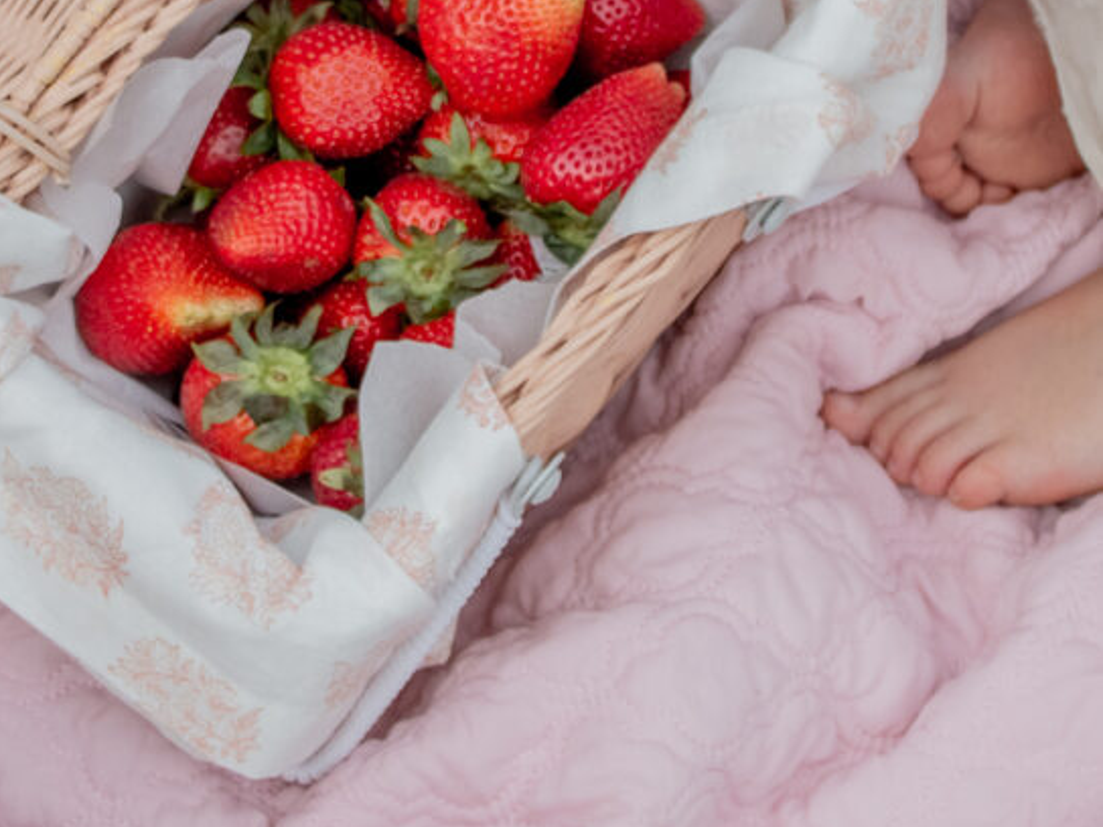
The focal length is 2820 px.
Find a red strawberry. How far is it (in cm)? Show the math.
Pixel: (597, 151)
Edges: (548, 232), (662, 67)
Size in pixels = √((662 - 548)² + (232 - 67)²) = 201 px
Real size ≈ 4.6 cm
Distance = focal length · real size / size in pixels = 2820 · 4.6 / 201 = 64.5 cm
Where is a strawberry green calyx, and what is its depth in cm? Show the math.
Pixel: (274, 378)
Edges: (215, 386), (337, 367)
Size in pixels = √((337 - 215)² + (386 - 367)²) = 123 px
Real size ≈ 2.8 cm
Distance = focal length · real size / size in pixels = 2820 · 2.8 / 123 = 64.2 cm
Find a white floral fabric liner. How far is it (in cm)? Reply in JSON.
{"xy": [451, 475], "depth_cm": 59.6}
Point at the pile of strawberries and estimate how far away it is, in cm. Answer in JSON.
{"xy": [394, 157], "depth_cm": 69.7}
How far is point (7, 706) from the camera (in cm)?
68.1
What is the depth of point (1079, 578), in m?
0.672
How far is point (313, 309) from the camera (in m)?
0.655
